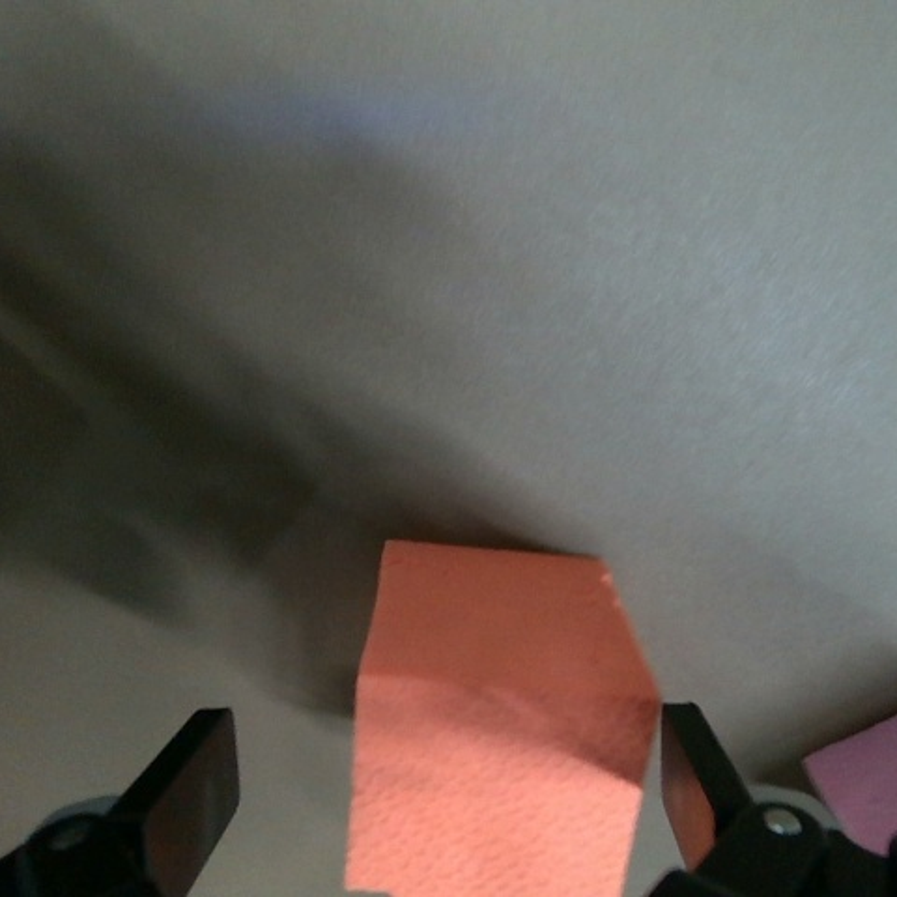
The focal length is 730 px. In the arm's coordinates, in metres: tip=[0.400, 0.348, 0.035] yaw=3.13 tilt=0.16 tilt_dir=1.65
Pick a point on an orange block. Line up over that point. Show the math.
Orange block: at (507, 699)
Where the gripper would land: (450, 714)
Offset right in the image ≈ 0.012 m
Offset up in the image ≈ 0.019 m
Image right, in the arm's axes = (cos(yaw), sin(yaw)) = (cos(3.13), sin(3.13)) = (-1.000, 0.012)
Image up, in the arm's axes = (-sin(yaw), cos(yaw)) = (-0.012, -1.000)
Move = offset right · image right + offset up · image up = 0.012 · (-1.000, 0.012) + 0.019 · (-0.012, -1.000) = (-0.012, -0.019) m
New position = tip + move = (0.400, 0.348) + (-0.012, -0.019) = (0.388, 0.329) m
Distance to move = √((-0.012)² + (-0.019)²) = 0.022 m
Lined up before the move (within 0.02 m)? 0.022 ≥ 0.02, so no
